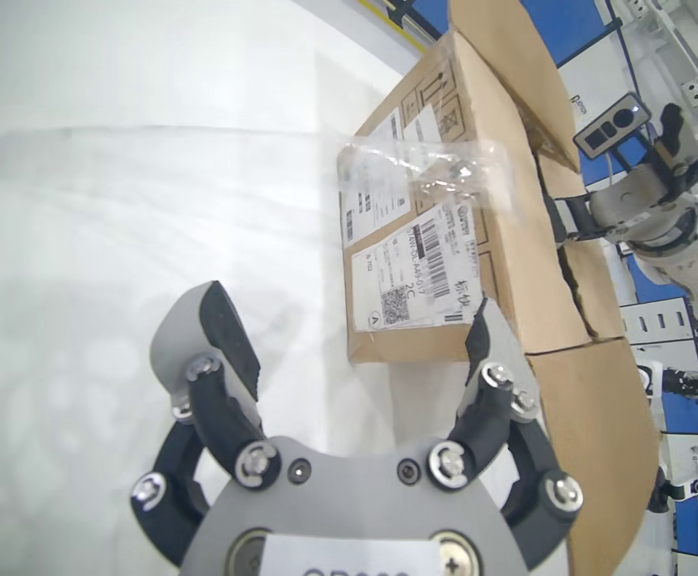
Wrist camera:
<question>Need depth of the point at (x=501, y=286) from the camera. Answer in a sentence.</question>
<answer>Looking through the camera, the point at (x=501, y=286) is about 13.5 cm away.</answer>
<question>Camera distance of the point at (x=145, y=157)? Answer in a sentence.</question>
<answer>The photo places the point at (x=145, y=157) at a depth of 18.4 cm.</answer>
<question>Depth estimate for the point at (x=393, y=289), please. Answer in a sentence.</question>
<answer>The camera sees the point at (x=393, y=289) at a depth of 19.2 cm.</answer>
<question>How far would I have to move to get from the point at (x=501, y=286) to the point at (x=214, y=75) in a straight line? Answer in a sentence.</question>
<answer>Measured point to point, the point at (x=501, y=286) and the point at (x=214, y=75) are 30.0 cm apart.</answer>
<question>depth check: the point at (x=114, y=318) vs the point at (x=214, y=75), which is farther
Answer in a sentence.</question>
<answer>Between the point at (x=114, y=318) and the point at (x=214, y=75), the more distant from the lens is the point at (x=214, y=75).</answer>
